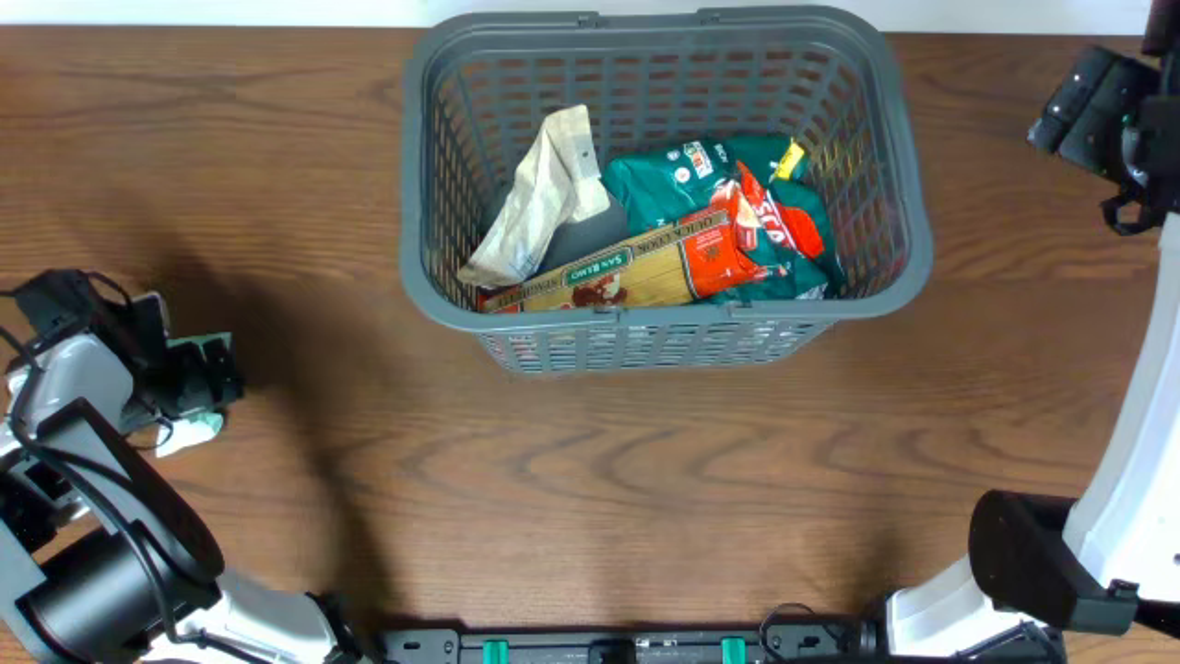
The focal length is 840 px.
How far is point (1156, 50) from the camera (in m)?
0.410
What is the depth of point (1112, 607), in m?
0.401
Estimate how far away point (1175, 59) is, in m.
0.400
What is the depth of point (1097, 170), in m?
0.513
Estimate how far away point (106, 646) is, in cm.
45.8
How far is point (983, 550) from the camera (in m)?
0.504
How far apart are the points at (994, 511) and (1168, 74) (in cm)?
25.0
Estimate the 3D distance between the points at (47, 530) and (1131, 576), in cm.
57.4
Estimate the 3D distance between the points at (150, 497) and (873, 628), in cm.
56.4
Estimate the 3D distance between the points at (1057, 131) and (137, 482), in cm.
59.4
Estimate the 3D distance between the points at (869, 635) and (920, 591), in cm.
8.4
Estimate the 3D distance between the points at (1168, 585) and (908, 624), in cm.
28.2
